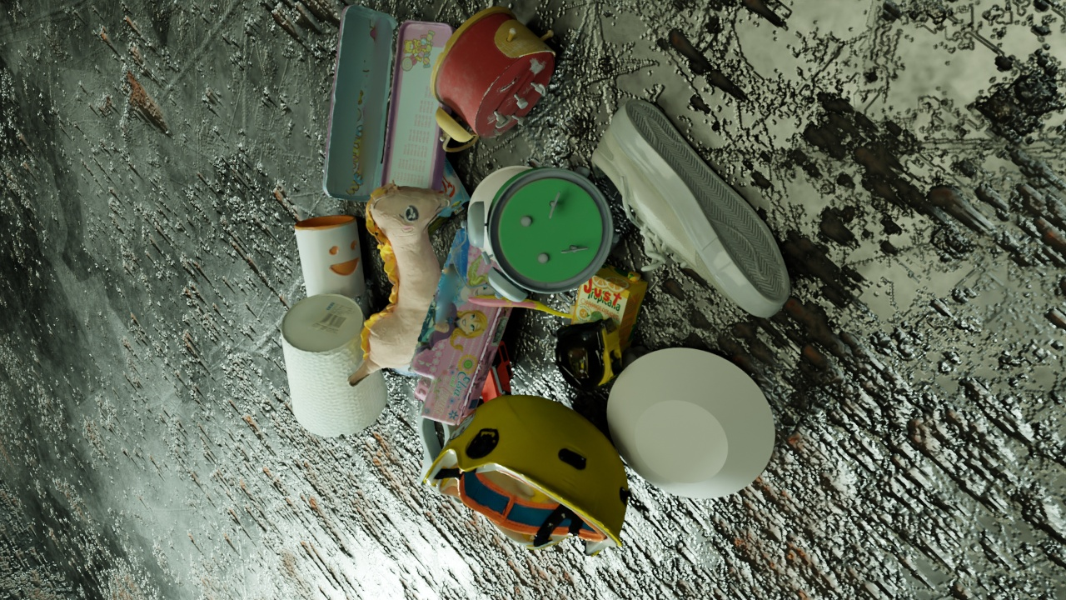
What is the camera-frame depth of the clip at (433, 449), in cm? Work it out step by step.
Edges: (418, 414), (457, 499)
Real size parallel to the image plane ≈ 13.1 cm
Size in the image = sqrt((457 - 418)^2 + (499 - 414)^2) = 94 px
Focal length ≈ 760 px
Distance from the camera = focal length * real size / size in the image = 760 * 13.1 / 94 = 105.9 cm
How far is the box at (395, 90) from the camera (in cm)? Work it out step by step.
Edges: (383, 12), (363, 201)
Real size parallel to the image plane ≈ 21.7 cm
Size in the image = sqrt((383 - 363)^2 + (201 - 12)^2) = 190 px
Distance from the camera = focal length * real size / size in the image = 760 * 21.7 / 190 = 86.8 cm
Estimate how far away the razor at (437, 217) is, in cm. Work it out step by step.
Edges: (392, 180), (439, 227)
Real size parallel to the image plane ≈ 8.2 cm
Size in the image = sqrt((439 - 392)^2 + (227 - 180)^2) = 66 px
Distance from the camera = focal length * real size / size in the image = 760 * 8.2 / 66 = 94.4 cm
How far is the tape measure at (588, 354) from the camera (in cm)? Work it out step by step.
Edges: (588, 322), (588, 390)
Real size parallel to the image plane ≈ 7.2 cm
Size in the image = 390 - 322 = 68 px
Distance from the camera = focal length * real size / size in the image = 760 * 7.2 / 68 = 80.5 cm
